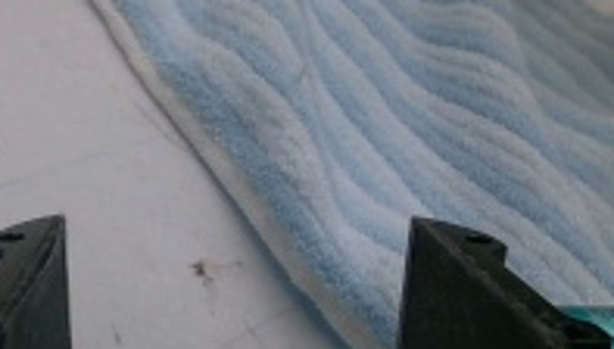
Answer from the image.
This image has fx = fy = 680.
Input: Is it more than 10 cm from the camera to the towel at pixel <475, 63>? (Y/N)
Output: Y
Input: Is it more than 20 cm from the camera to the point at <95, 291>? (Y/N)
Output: N
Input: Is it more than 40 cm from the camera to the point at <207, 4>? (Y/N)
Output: N
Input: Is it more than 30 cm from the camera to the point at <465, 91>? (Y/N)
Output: N
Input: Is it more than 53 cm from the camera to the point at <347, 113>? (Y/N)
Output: N
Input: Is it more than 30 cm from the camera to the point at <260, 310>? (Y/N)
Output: N
